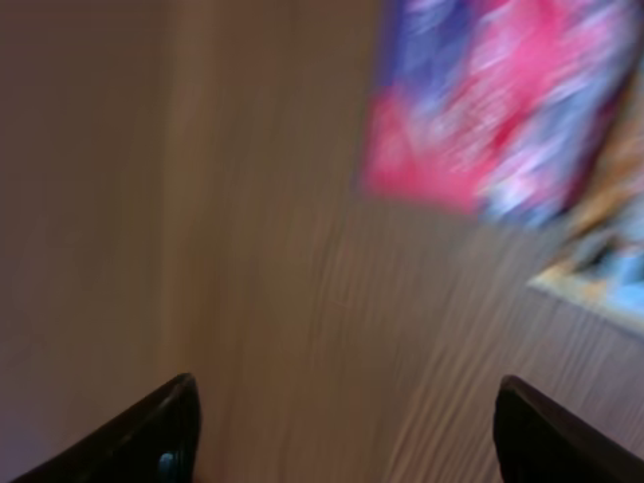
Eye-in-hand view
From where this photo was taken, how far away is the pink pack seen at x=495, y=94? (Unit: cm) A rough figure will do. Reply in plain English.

Relative to the camera, the pink pack seen at x=495, y=94 sits at a depth of 22cm.

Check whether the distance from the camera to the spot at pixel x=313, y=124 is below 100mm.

no

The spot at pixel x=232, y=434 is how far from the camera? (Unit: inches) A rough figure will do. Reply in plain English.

The distance between the lens and the spot at pixel x=232, y=434 is 21in.

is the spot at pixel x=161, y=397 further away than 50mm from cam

yes

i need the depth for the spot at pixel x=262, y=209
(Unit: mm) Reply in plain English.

Measured from the camera, the spot at pixel x=262, y=209 is 428mm away.

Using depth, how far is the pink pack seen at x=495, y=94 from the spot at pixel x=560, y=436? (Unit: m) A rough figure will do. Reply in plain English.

The spot at pixel x=560, y=436 lies at a distance from the pink pack seen at x=495, y=94 of about 0.19m.

